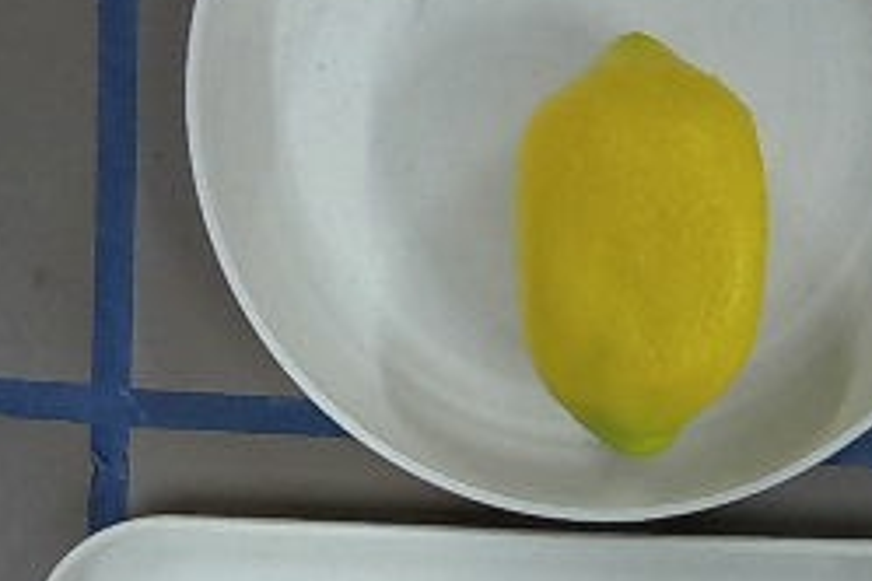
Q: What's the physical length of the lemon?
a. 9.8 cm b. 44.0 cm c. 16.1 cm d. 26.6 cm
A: a
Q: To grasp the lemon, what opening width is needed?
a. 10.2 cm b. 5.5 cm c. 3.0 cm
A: b
